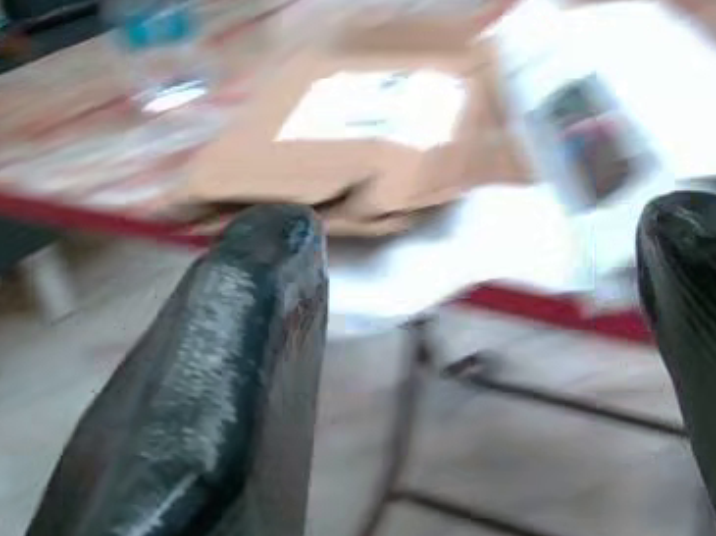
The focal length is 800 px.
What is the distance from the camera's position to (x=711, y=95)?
32.8 centimetres

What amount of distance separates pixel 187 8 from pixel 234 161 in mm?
203

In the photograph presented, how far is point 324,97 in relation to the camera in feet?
1.492

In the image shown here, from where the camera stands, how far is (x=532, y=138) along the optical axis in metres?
0.382

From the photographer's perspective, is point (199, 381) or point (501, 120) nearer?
point (199, 381)

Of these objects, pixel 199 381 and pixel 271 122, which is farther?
pixel 271 122

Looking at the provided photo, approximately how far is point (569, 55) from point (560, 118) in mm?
59

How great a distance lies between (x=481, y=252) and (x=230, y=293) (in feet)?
0.814

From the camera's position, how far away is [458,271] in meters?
0.301

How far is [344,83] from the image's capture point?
47.3 cm

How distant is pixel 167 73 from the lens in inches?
21.52

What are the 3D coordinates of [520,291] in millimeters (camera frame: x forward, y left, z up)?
(290, -60, -9)

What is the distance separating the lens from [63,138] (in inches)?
20.35

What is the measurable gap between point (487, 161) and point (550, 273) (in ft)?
0.334

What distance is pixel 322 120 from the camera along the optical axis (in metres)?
0.426

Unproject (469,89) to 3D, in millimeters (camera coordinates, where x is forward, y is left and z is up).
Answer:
(446, -63, 101)

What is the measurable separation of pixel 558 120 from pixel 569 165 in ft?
0.143

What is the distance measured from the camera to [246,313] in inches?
2.57

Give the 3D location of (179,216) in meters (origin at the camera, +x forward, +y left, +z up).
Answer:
(0.395, 0.087, 0.025)

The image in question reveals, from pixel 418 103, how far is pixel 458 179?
0.089 metres
